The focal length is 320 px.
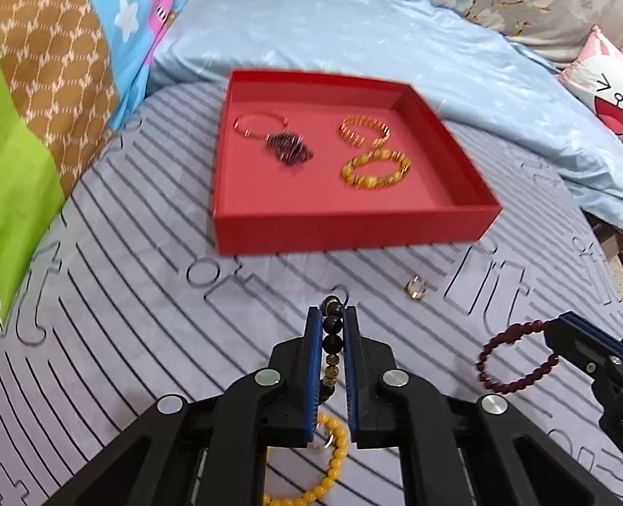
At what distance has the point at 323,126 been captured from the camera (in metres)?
0.359

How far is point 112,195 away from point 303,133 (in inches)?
8.57

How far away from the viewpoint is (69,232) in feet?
0.740

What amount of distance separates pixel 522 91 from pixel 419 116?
0.437 metres

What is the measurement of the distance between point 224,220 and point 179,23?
1.655 ft

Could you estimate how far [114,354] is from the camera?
0.183 meters

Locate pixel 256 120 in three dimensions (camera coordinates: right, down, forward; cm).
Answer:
(-6.7, -15.5, 34.9)

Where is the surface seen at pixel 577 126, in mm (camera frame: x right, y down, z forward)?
(642, -297, 527)

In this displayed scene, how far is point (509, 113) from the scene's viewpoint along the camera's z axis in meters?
0.437

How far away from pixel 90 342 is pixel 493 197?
35.1cm

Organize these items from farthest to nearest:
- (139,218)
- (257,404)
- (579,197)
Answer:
(579,197), (139,218), (257,404)

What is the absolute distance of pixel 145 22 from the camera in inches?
12.92

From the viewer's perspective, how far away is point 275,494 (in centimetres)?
15.2

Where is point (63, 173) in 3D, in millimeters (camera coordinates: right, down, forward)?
(-249, -74, 240)

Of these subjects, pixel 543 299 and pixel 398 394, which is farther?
pixel 543 299

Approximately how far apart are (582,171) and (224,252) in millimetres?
667

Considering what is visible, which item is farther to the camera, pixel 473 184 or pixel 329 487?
pixel 473 184

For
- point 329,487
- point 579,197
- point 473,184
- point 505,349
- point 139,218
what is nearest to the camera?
point 329,487

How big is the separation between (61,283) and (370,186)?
0.297m

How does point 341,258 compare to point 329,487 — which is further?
point 341,258

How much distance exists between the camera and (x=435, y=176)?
1.102 ft

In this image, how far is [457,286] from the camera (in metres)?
0.254

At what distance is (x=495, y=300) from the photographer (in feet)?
0.821
